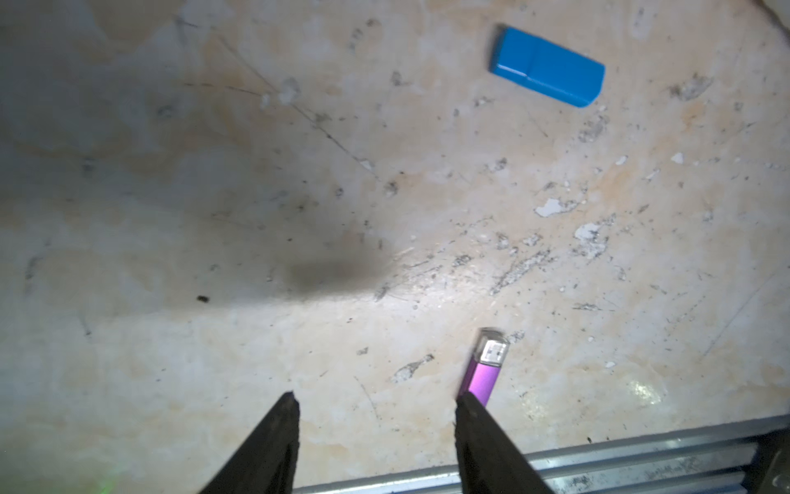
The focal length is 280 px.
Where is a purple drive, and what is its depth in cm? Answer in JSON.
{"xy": [489, 354], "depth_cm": 16.0}
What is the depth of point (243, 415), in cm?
15.7
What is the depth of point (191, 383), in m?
0.147
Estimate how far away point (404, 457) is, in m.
0.182
